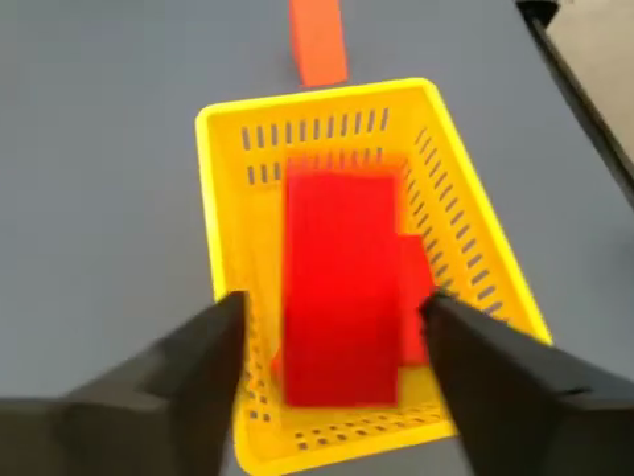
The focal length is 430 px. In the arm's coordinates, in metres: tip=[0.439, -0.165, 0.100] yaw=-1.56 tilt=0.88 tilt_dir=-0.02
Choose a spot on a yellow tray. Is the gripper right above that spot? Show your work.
Yellow tray: at (221, 132)
Spot straight below the gripper: (311, 395)
Offset right in the picture ≈ -0.044 m
Offset up in the picture ≈ 0.106 m
Picture right, in the arm's axes = (cos(yaw), sin(yaw)) = (cos(-1.56), sin(-1.56)) = (0.011, -1.000)
Picture up, in the arm's axes = (-sin(yaw), cos(yaw)) = (1.000, 0.011)
Move = offset right * picture right + offset up * picture up = -0.044 * (0.011, -1.000) + 0.106 * (1.000, 0.011) = (0.106, 0.045) m
Target = tip + move = (0.439, -0.165) + (0.106, 0.045) = (0.545, -0.120) m
Length of the move = sqrt(0.106^2 + 0.045^2) = 0.115 m
Lined up (within 0.02 m)? 0.115 >= 0.02, so no
